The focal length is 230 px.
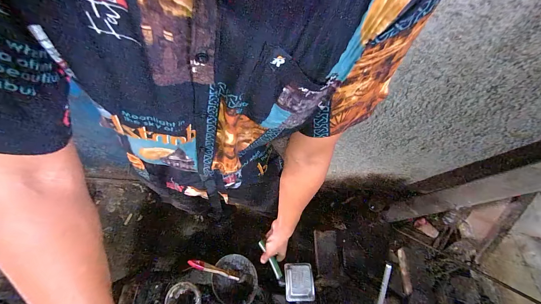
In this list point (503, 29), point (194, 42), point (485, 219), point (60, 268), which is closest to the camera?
point (194, 42)

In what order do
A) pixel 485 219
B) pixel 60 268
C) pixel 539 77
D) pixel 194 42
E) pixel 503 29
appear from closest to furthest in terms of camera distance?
1. pixel 194 42
2. pixel 60 268
3. pixel 503 29
4. pixel 539 77
5. pixel 485 219

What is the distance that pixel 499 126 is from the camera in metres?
0.863

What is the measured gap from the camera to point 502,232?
1116 mm

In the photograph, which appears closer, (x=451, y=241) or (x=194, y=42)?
(x=194, y=42)

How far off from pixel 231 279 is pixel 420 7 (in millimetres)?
659

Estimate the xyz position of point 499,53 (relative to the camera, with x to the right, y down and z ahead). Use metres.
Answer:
(0.595, -0.255, 0.599)

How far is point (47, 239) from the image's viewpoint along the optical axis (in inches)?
8.66

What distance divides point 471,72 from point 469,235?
101.8 cm

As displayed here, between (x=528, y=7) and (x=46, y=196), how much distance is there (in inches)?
35.51

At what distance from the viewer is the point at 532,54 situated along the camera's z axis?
1.967ft

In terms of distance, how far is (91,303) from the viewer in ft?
0.795

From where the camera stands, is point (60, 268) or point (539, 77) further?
point (539, 77)

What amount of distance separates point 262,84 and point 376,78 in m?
0.139

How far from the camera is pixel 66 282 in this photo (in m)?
0.231

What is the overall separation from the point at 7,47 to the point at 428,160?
1350 millimetres

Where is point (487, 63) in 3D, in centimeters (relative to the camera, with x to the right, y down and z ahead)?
(58.7, -24.0, 62.5)

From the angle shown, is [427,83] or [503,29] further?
[427,83]

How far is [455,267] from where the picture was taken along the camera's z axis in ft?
4.018

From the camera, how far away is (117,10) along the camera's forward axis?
0.548 ft

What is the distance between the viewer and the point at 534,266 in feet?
3.377

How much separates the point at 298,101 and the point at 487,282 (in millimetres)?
1531

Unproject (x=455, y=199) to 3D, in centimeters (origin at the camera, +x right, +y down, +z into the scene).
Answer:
(91.5, 23.5, 114.0)
